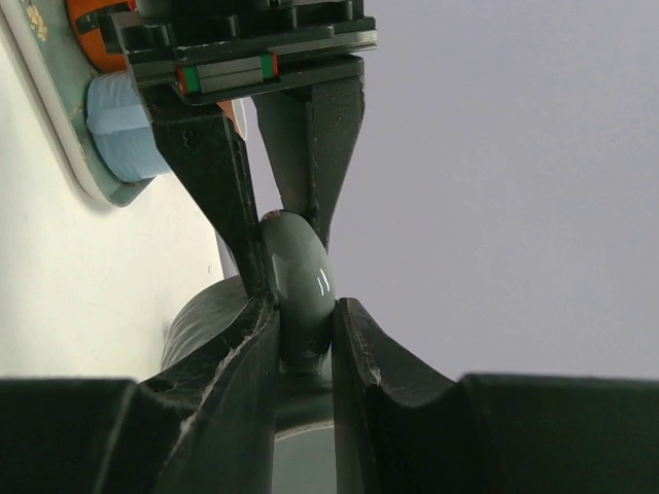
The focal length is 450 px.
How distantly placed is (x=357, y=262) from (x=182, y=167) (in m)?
0.622

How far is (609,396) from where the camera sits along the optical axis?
0.034 metres

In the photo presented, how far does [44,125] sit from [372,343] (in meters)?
0.344

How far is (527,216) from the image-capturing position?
28.82 inches

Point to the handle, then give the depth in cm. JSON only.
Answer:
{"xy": [298, 273], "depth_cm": 12.5}

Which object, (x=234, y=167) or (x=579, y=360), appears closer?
(x=234, y=167)

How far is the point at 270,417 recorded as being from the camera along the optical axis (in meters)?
0.118

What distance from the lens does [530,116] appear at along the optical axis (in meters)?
0.723

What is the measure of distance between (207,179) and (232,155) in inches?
0.43

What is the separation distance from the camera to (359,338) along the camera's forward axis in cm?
9.9

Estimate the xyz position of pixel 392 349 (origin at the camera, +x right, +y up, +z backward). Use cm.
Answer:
(1.3, -2.1, -9.3)

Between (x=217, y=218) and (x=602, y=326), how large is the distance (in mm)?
772

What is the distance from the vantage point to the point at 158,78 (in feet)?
0.414

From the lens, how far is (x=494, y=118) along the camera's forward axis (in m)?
0.727

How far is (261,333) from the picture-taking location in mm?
101

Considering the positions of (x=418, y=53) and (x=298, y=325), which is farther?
(x=418, y=53)

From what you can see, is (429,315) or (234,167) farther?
(429,315)

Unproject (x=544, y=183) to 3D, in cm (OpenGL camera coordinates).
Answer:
(34.6, 10.2, -72.7)
